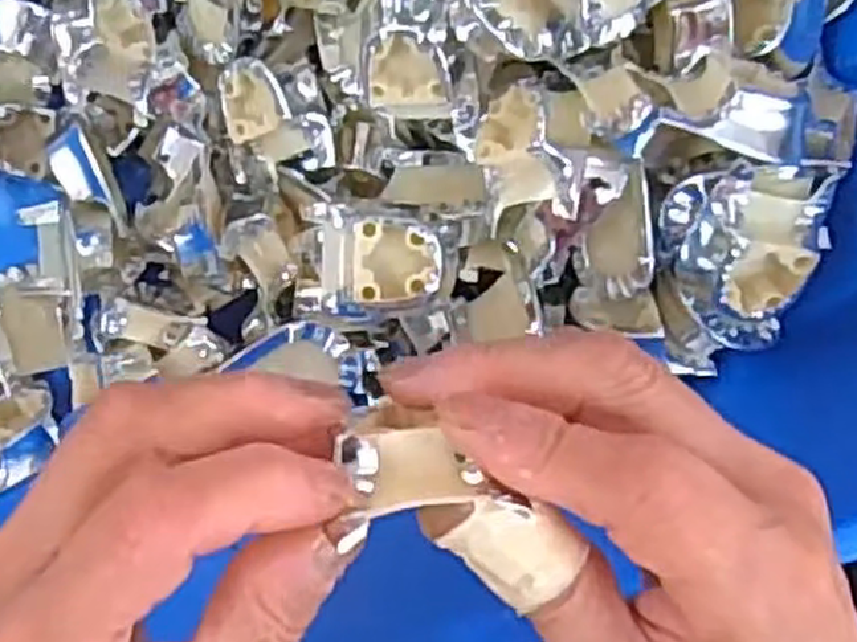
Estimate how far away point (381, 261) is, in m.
0.335
